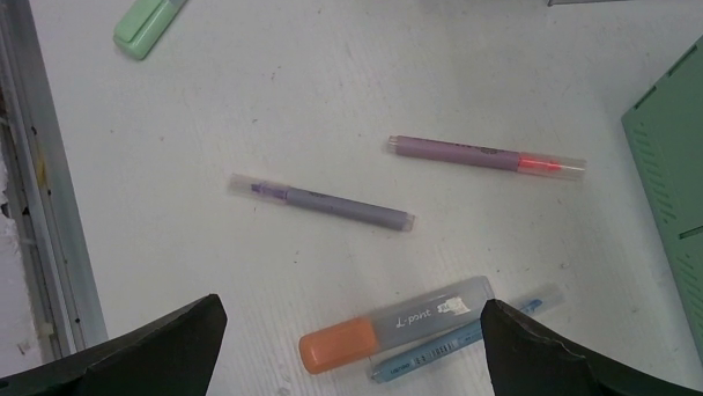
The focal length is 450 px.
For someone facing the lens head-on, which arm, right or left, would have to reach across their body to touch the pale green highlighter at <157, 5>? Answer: Left.
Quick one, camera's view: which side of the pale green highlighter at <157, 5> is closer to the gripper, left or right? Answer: Right.
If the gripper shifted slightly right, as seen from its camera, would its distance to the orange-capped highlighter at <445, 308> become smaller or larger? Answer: Smaller.
